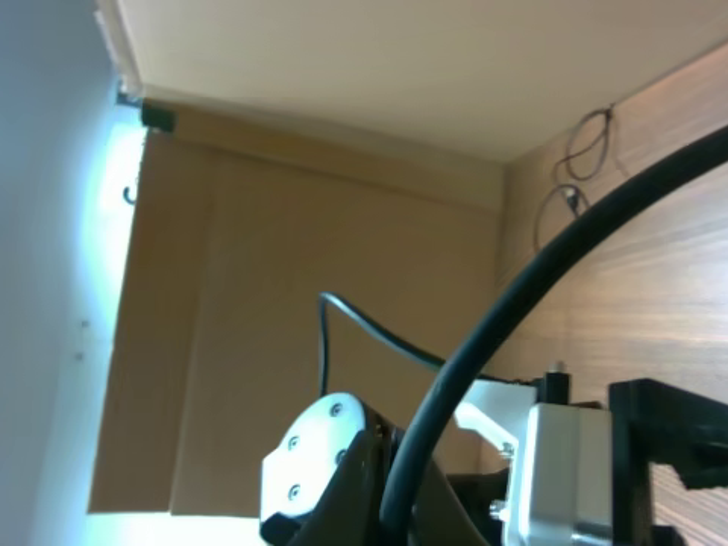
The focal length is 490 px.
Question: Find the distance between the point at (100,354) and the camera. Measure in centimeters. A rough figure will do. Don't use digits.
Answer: Two hundred twelve centimetres.

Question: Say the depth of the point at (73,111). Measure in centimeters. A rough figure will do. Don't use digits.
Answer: Two hundred fifteen centimetres.

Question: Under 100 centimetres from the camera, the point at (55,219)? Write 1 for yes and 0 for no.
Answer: 0

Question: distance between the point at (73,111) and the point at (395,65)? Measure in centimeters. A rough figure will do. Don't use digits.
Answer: One hundred ninety-four centimetres.

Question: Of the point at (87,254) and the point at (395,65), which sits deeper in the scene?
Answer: The point at (87,254).

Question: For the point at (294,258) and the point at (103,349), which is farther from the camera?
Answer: The point at (103,349).

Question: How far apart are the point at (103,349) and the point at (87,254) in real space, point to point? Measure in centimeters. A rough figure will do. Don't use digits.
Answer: Forty-one centimetres.

